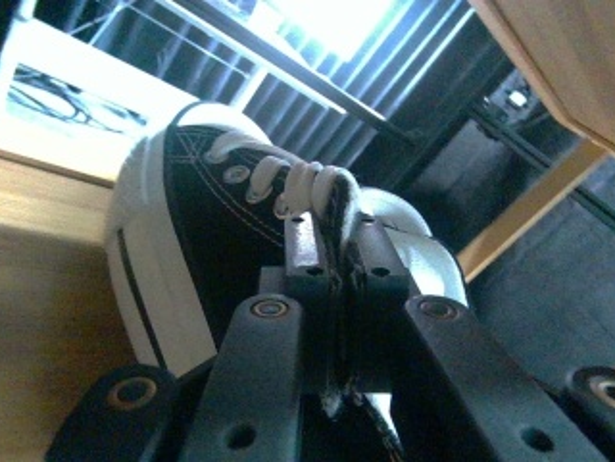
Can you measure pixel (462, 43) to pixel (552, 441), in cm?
172.5 cm.
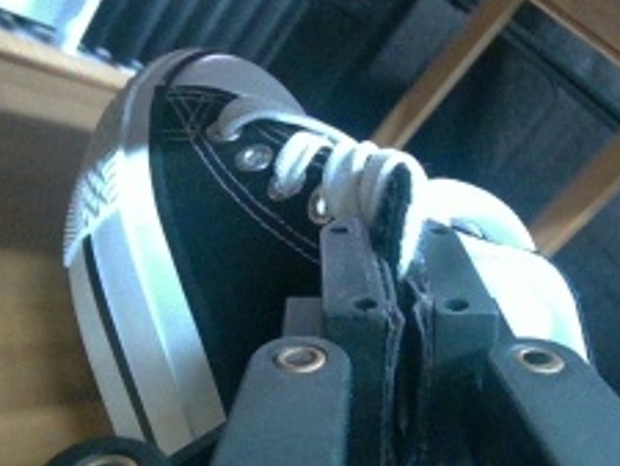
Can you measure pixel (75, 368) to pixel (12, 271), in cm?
4.0 cm.
